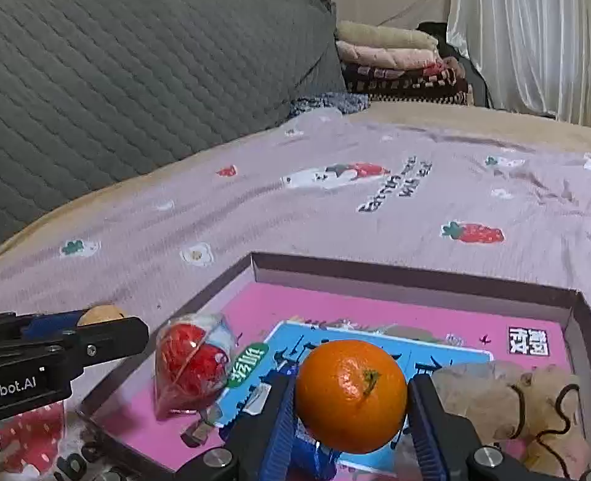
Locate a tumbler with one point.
I don't see the tumbler anywhere in the frame.

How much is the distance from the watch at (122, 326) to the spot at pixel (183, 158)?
I can't tell, because I don't see any watch.

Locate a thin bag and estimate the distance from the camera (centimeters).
(506, 399), 11.9 cm

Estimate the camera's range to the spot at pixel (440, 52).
186.3 cm

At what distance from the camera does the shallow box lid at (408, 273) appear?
30.3 cm

